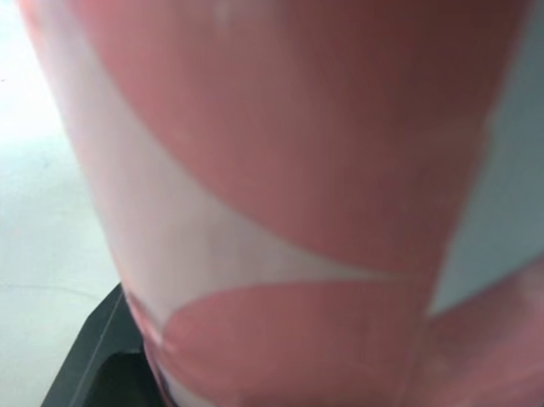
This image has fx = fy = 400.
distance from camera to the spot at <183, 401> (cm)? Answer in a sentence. The z-distance from the camera to the spot at <183, 401> is 6.7 cm.
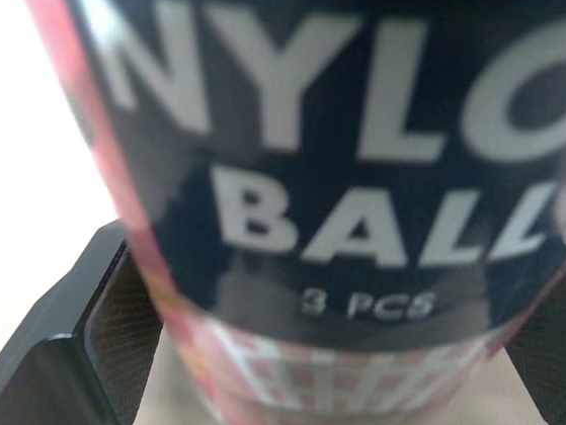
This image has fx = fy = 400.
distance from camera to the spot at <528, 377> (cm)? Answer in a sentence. The z-distance from the camera to the spot at <528, 377> is 7.1 cm.
